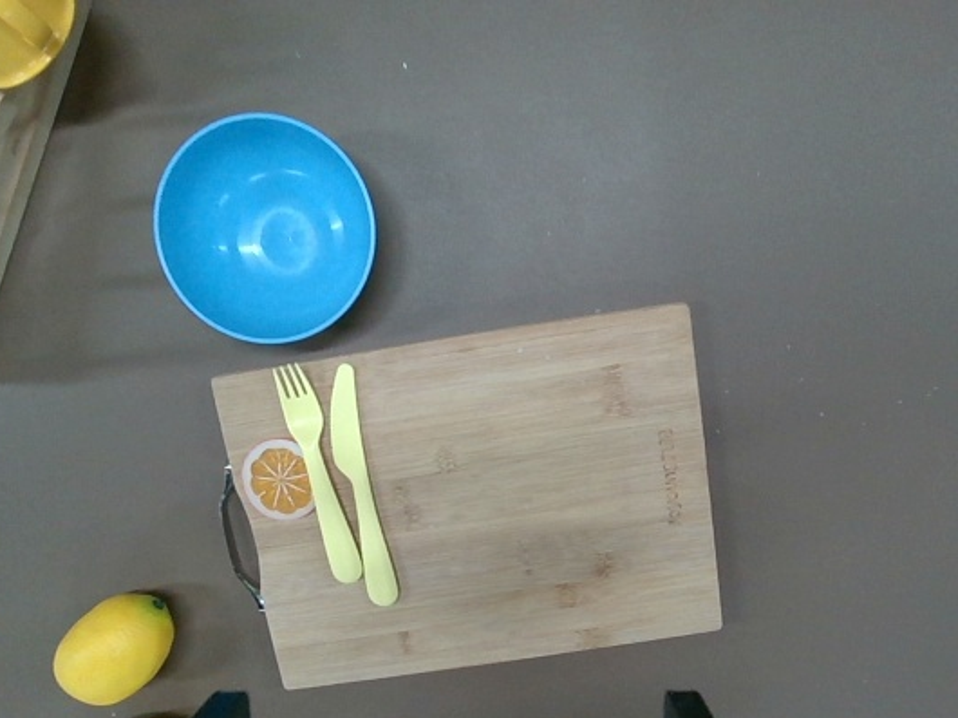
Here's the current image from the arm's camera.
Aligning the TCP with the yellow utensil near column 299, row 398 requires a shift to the left.
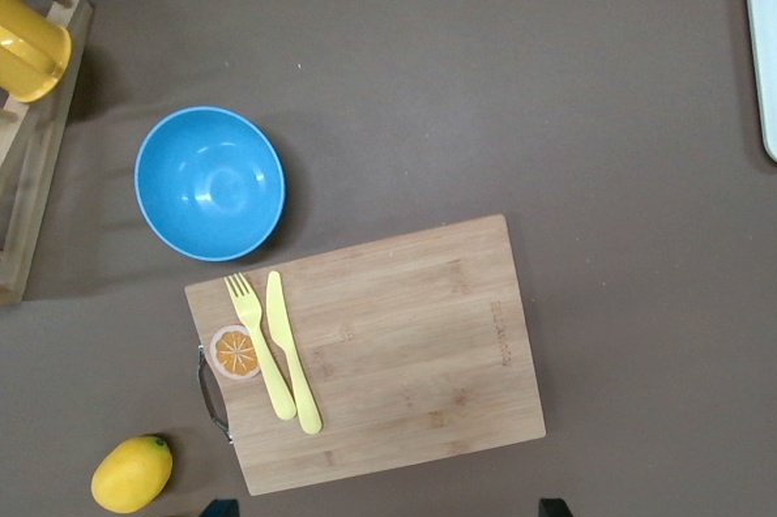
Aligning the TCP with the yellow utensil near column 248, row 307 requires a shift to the left.
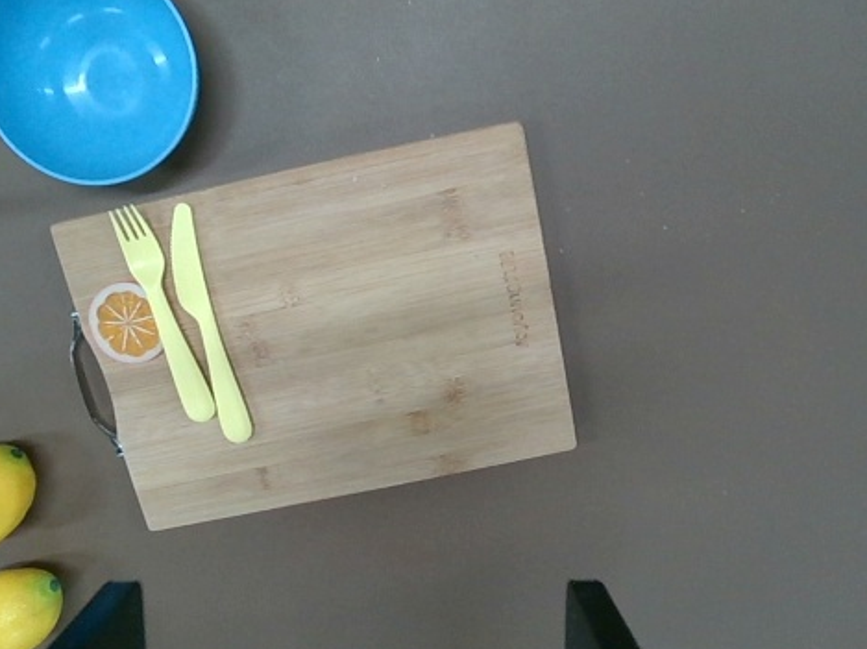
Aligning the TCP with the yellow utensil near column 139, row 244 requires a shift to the left.
